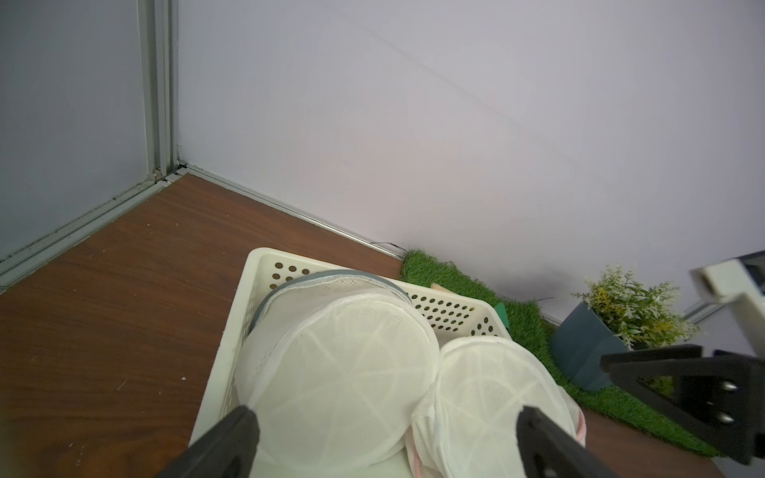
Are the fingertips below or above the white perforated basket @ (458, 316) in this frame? below
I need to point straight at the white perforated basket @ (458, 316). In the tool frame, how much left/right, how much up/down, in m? 0.115 meters right, 0.169 meters down
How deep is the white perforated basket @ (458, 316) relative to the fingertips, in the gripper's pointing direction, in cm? 26.8 centimeters
